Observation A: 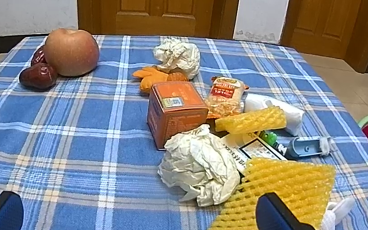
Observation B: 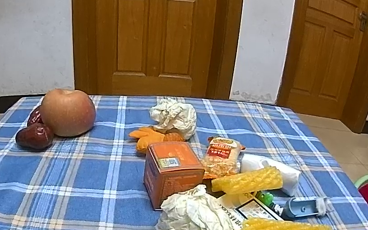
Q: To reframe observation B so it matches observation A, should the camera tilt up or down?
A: down
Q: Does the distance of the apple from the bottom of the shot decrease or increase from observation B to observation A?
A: increase
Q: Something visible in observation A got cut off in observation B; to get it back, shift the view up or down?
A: down
